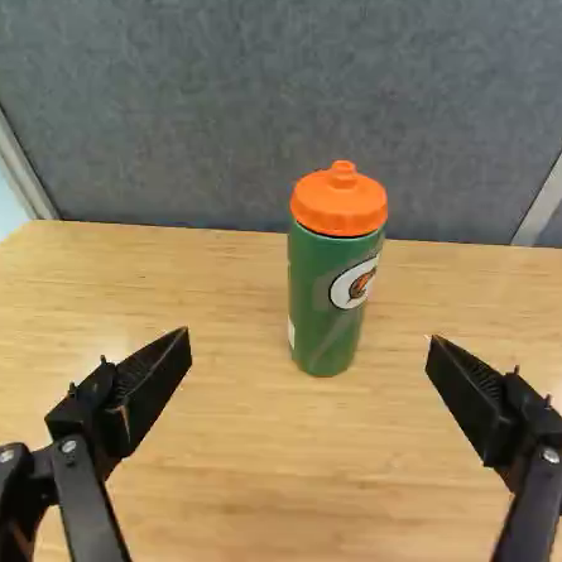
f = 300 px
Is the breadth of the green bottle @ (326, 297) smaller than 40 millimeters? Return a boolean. false
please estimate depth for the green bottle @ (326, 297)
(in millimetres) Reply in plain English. Looks like 234 millimeters.
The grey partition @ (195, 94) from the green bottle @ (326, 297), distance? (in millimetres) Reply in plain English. roughly 352 millimeters
